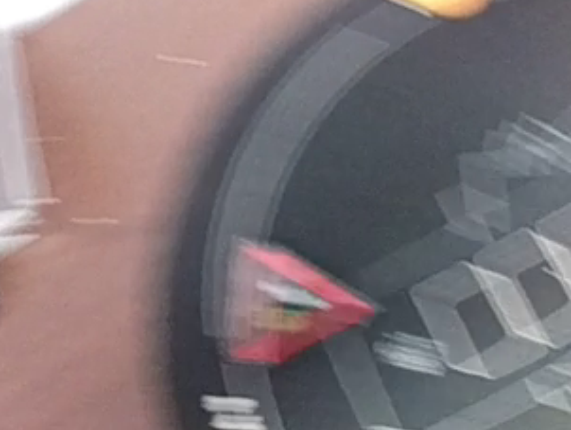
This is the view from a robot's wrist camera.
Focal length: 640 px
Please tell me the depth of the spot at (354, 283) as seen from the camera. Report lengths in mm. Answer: ~335 mm
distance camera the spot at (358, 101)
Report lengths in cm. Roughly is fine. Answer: ~38 cm
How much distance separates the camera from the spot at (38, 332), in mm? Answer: ~382 mm
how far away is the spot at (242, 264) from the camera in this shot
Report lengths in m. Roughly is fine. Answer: ~0.36 m
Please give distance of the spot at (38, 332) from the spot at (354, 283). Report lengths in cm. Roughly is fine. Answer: ~20 cm
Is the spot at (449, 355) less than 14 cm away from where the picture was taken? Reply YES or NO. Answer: NO
